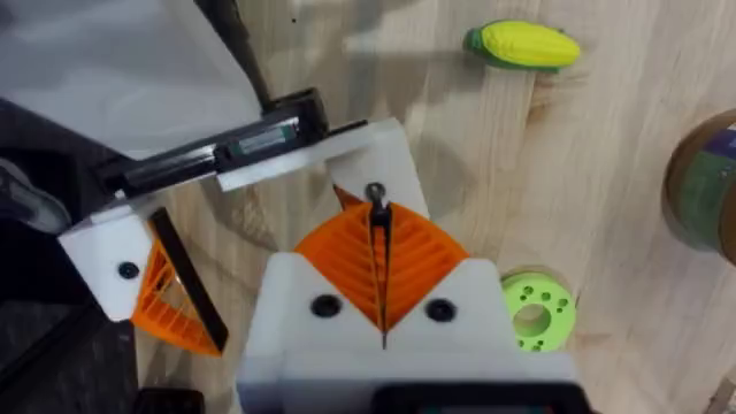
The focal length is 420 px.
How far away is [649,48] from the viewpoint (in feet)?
1.175

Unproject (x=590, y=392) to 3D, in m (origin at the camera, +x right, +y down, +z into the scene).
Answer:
(0.239, 0.212, 0.463)

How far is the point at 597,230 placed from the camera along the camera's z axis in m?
0.407

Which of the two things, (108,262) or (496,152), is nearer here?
(108,262)

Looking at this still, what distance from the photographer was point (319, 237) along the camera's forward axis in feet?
0.565

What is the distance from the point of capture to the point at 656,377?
0.461 metres

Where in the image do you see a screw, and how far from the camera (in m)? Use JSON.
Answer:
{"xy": [376, 197], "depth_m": 0.206}

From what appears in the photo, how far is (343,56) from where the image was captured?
354 millimetres

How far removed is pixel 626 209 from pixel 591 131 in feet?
0.286

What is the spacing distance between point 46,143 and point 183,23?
139.6 cm

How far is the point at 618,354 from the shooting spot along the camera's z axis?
450mm

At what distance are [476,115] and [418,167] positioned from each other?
6.8 centimetres

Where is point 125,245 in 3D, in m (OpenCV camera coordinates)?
(-0.121, 0.022, 0.205)

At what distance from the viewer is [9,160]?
47.18 inches

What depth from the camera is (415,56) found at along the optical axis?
355mm

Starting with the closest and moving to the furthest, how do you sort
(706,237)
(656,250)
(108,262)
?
(108,262)
(706,237)
(656,250)

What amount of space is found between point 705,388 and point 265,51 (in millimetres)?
579

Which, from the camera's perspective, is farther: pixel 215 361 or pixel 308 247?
pixel 215 361
